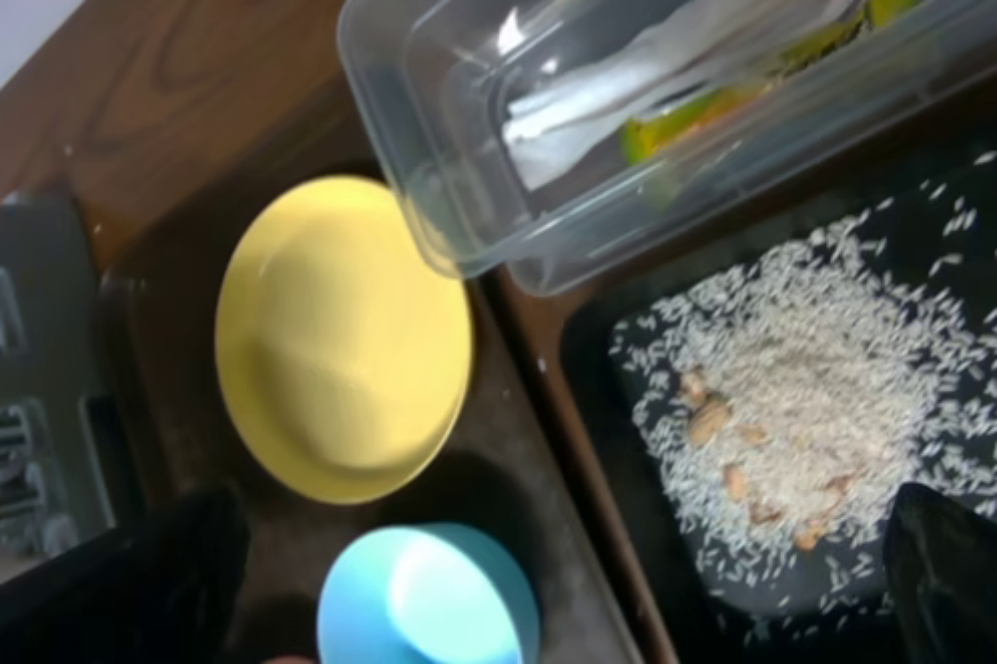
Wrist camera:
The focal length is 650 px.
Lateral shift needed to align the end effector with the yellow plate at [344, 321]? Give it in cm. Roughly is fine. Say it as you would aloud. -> thirteen centimetres left
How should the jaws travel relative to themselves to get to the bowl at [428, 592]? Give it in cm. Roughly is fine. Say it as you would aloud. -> seven centimetres left, then twenty-three centimetres down, then nineteen centimetres forward
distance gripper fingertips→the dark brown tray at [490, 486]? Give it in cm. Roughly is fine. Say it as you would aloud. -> twenty-seven centimetres
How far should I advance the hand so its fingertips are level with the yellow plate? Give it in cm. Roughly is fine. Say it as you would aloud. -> twenty-seven centimetres
